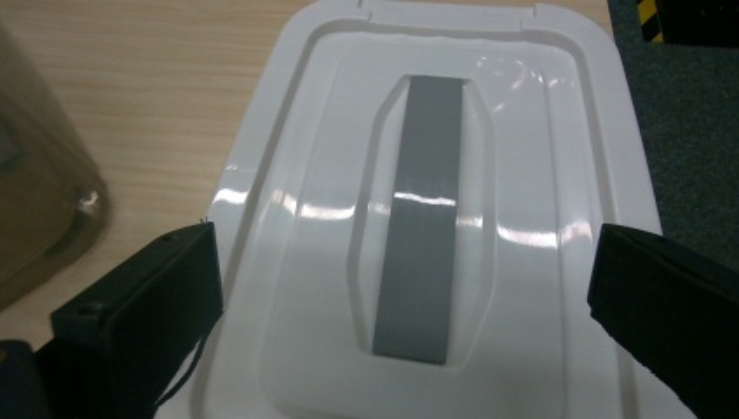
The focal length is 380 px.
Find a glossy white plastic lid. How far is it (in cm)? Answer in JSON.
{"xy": [555, 175], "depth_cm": 16.0}
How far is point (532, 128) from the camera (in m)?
0.17
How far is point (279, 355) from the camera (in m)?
0.14
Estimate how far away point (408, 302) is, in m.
0.14
